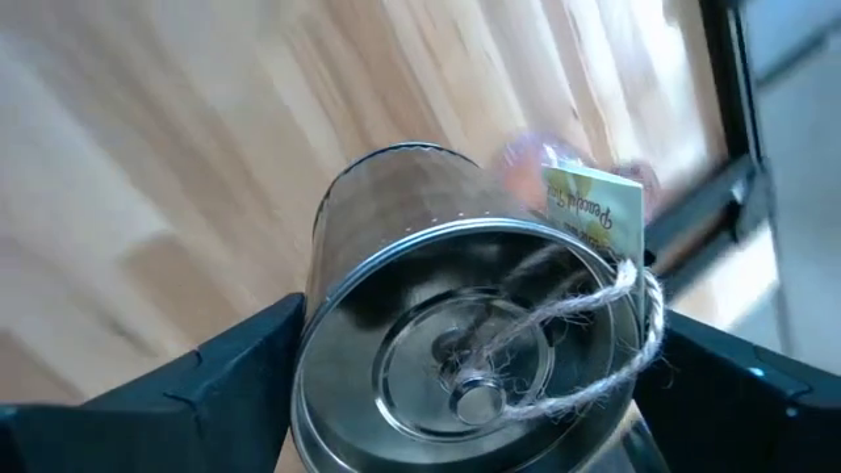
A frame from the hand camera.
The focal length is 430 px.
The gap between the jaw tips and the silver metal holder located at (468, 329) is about 0.021 metres.
